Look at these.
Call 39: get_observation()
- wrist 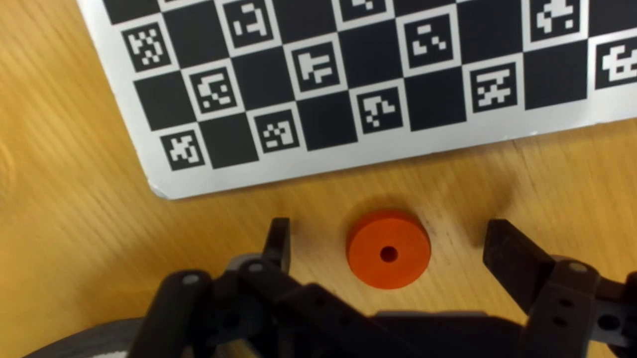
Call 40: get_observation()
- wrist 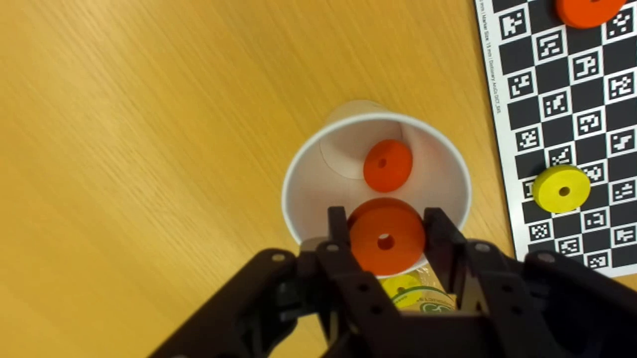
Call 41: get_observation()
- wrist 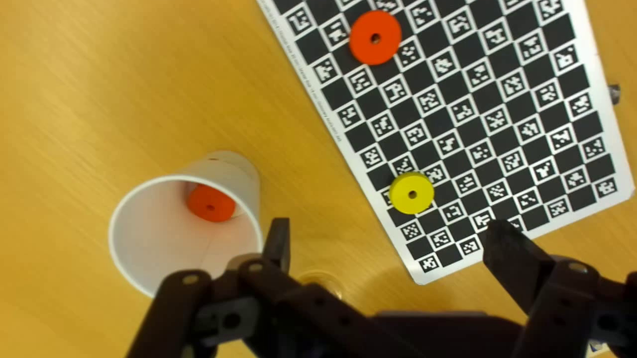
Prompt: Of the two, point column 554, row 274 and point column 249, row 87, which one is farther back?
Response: point column 249, row 87

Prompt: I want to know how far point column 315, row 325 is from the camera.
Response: 83 millimetres

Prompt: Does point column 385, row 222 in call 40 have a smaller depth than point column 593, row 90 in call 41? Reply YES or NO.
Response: YES

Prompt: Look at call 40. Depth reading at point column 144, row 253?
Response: 320 millimetres

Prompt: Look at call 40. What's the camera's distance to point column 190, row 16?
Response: 245 millimetres

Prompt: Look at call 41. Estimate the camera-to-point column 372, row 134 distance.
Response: 298 millimetres

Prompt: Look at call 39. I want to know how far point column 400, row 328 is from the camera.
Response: 89 millimetres

